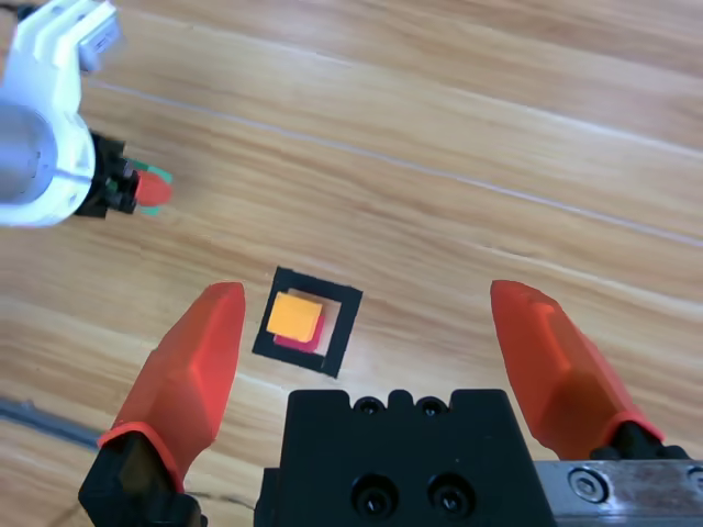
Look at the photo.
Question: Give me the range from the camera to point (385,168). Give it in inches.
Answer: Roughly 19.5 in

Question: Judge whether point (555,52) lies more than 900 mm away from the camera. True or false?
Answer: False

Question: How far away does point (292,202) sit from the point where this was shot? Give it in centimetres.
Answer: Roughly 50.1 cm

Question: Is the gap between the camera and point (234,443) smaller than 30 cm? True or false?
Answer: False

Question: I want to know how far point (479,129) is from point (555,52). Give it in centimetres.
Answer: Roughly 12.7 cm

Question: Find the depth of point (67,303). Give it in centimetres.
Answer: Roughly 50.9 cm

